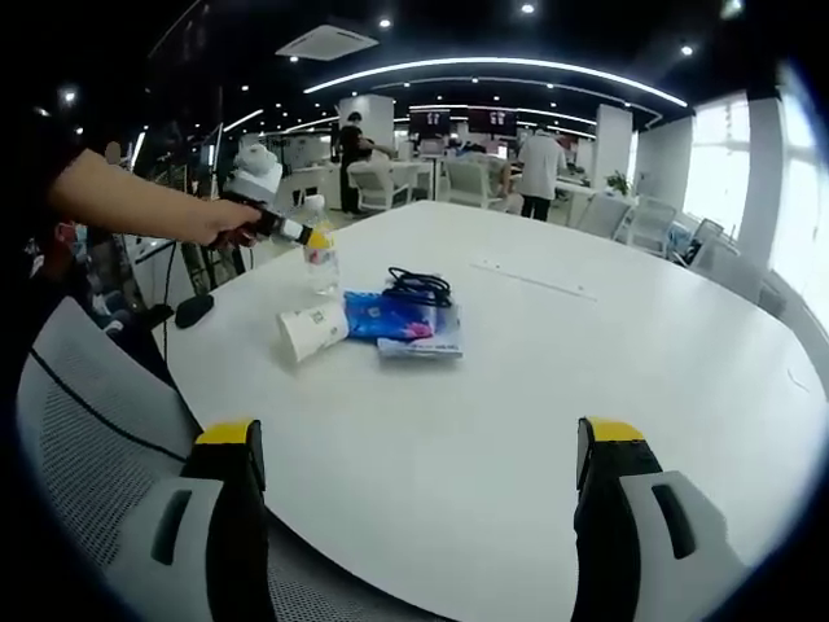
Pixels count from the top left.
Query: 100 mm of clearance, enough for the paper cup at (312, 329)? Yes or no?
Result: Yes
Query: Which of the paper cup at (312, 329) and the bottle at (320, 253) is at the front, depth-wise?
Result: paper cup
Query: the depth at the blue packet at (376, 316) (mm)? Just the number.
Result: 392
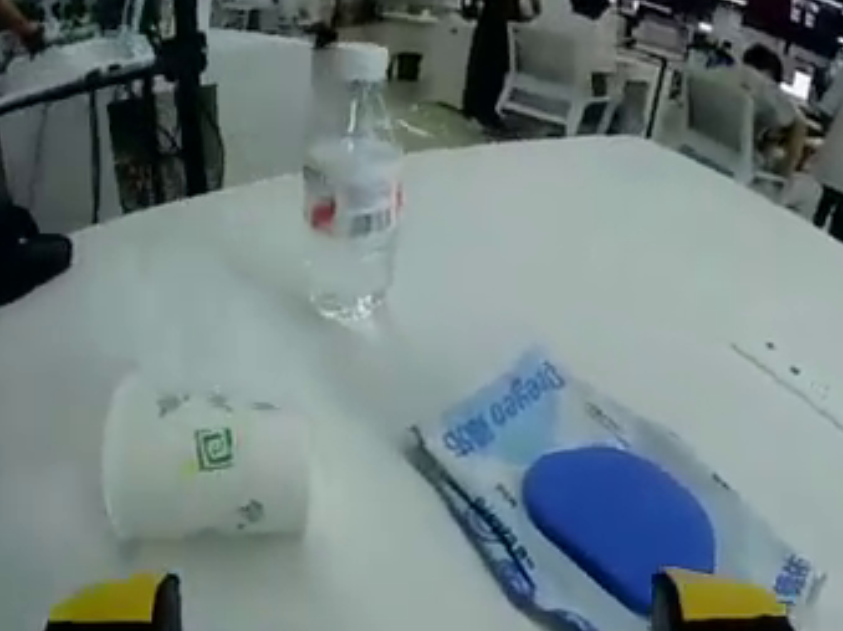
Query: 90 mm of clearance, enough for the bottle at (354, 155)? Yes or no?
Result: Yes
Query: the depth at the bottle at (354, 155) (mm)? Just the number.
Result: 281
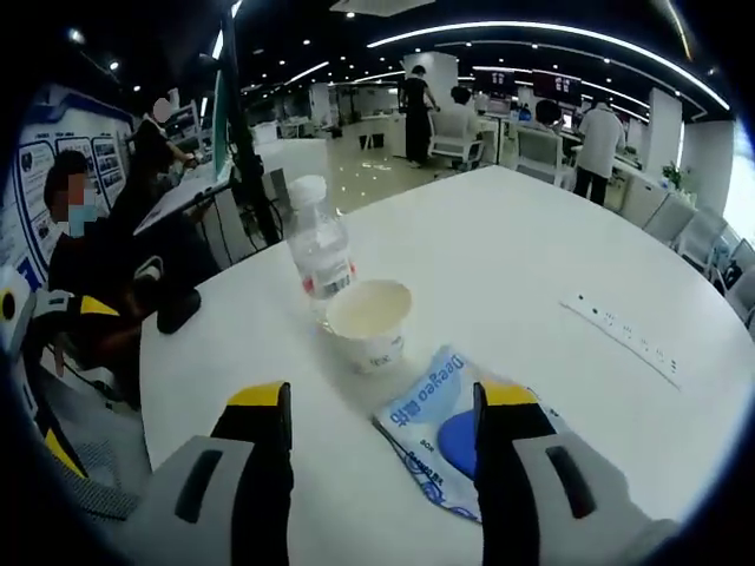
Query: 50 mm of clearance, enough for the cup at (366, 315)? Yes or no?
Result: No
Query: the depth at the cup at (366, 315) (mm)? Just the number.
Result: 206
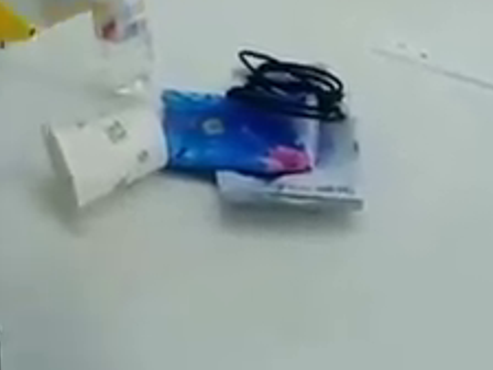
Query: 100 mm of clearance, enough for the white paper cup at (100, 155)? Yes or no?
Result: Yes
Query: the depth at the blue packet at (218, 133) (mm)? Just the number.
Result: 393
